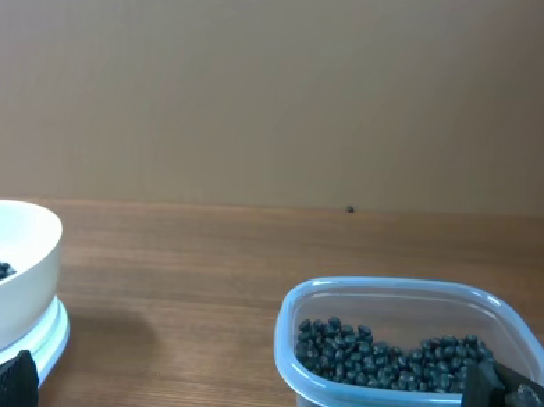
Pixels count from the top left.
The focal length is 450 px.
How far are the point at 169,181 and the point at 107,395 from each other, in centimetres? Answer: 35.6 cm
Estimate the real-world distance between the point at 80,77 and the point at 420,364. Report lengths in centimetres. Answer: 52.2 cm
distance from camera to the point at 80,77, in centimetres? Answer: 58.0 cm
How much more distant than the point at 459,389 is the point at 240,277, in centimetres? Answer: 19.3 cm
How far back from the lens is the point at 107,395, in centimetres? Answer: 32.4 cm
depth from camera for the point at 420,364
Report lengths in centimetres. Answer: 31.6 cm
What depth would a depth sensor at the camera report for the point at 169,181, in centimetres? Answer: 63.4 cm
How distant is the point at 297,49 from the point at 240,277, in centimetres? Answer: 28.4 cm
